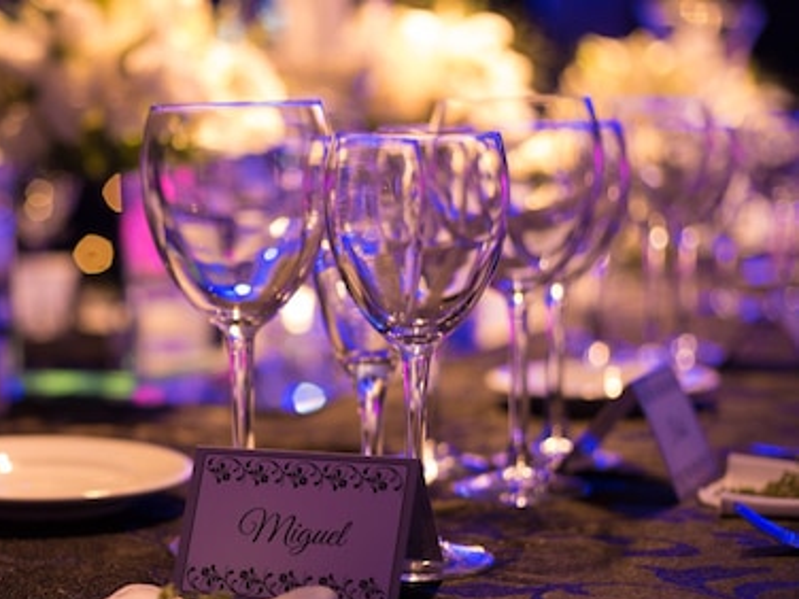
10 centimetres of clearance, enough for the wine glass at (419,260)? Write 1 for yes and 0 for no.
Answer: 1
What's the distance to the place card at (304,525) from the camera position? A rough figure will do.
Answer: From the lens, the place card at (304,525) is about 101 centimetres away.
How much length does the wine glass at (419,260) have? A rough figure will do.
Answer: Measured along its longest side, the wine glass at (419,260) is about 19 centimetres.
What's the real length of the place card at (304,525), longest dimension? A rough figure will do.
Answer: The length of the place card at (304,525) is about 11 centimetres.
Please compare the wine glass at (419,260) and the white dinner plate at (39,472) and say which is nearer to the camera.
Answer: Between the wine glass at (419,260) and the white dinner plate at (39,472), the lens is nearest to the wine glass.
